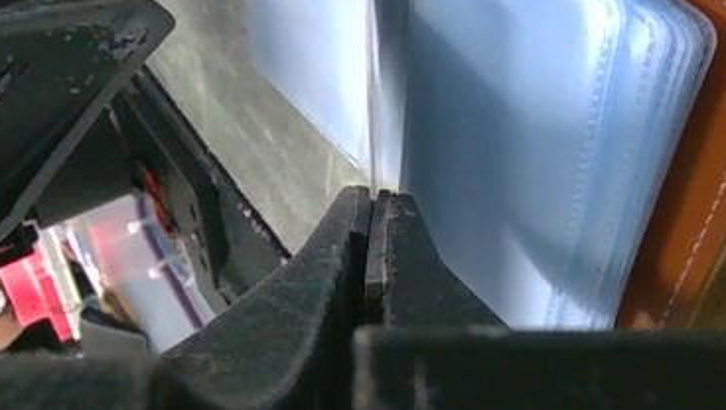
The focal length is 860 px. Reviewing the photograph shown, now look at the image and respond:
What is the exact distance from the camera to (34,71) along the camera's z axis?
21.3 cm

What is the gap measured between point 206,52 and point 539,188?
215mm

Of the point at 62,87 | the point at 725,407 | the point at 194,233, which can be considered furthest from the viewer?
the point at 194,233

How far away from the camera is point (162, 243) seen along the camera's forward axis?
1.780 ft

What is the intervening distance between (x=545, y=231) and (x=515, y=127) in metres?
0.018

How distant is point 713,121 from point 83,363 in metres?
0.090

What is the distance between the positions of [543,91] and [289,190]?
0.611 ft

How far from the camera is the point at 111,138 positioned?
0.437m

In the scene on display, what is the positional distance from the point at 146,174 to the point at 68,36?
0.769ft

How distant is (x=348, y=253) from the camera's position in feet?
0.376

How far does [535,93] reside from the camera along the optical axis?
126 millimetres

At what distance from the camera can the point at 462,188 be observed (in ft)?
0.525

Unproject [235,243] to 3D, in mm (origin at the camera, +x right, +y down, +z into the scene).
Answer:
(-56, 16, 392)

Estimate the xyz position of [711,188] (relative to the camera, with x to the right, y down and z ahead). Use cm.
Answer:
(4.6, -0.2, 11.0)

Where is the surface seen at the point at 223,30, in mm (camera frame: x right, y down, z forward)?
(-48, -61, 295)

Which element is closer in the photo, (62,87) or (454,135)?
(454,135)

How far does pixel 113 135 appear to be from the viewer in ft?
1.434

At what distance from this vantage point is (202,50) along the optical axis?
32.6cm

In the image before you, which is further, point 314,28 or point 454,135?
point 314,28

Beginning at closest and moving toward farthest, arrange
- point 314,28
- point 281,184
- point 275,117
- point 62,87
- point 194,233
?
point 314,28 → point 62,87 → point 275,117 → point 281,184 → point 194,233

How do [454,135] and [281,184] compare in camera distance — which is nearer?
[454,135]

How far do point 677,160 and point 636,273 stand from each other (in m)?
0.022

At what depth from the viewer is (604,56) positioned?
108 mm
